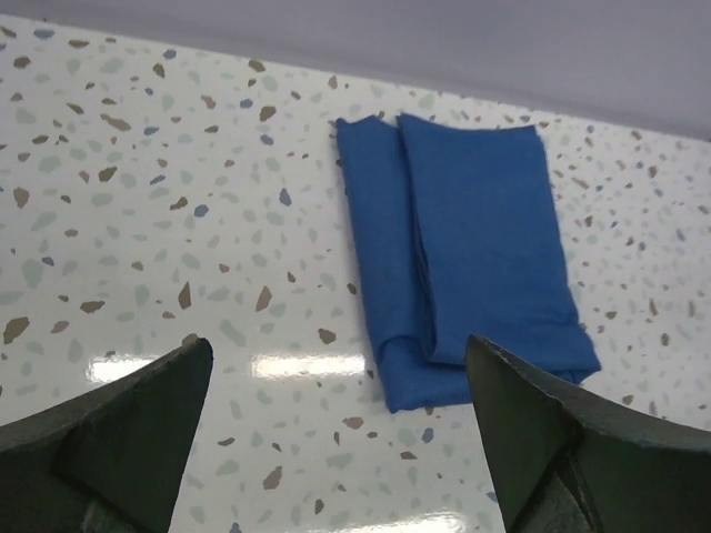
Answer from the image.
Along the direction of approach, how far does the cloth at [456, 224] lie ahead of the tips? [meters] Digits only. 0.279
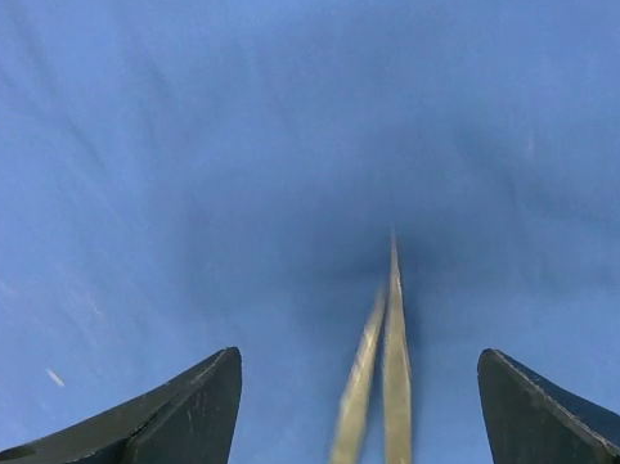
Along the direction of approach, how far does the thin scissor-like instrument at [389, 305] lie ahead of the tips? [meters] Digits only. 0.033
